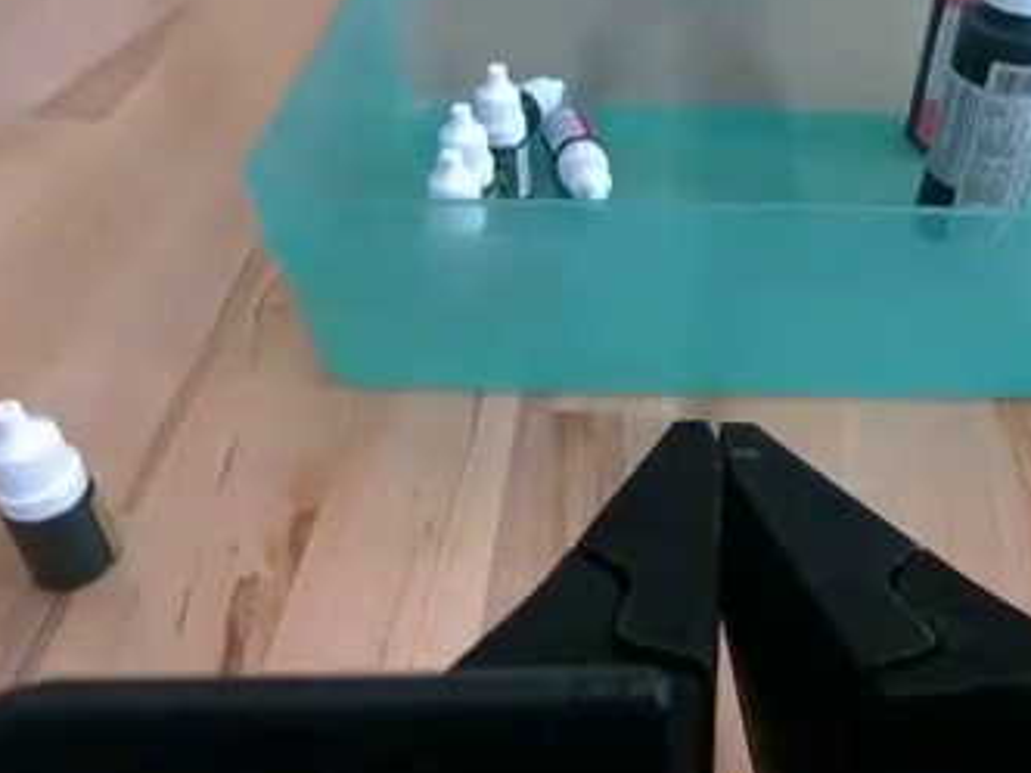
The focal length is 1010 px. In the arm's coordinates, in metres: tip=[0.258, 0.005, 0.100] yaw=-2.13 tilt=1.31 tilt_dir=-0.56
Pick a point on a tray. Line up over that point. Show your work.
Tray: at (520, 302)
Where the gripper would land: below the image
Gap right in the image ≈ -0.038 m
Gap up in the image ≈ 0.131 m
Image right, in the arm's axes = (cos(yaw), sin(yaw)) = (cos(-2.13), sin(-2.13)) = (-0.531, -0.848)
Image up, in the arm's axes = (-sin(yaw), cos(yaw)) = (0.848, -0.531)
Move = gap right × image right + gap up × image up = -0.038 × (-0.531, -0.848) + 0.131 × (0.848, -0.531) = (0.131, -0.037) m
New position = tip + move = (0.258, 0.005) + (0.131, -0.037) = (0.389, -0.032) m
Length of the move = √(0.131² + (-0.037)²) = 0.136 m
Lined up to begin with (within 0.02 m)? 0.136 ≥ 0.02, so no
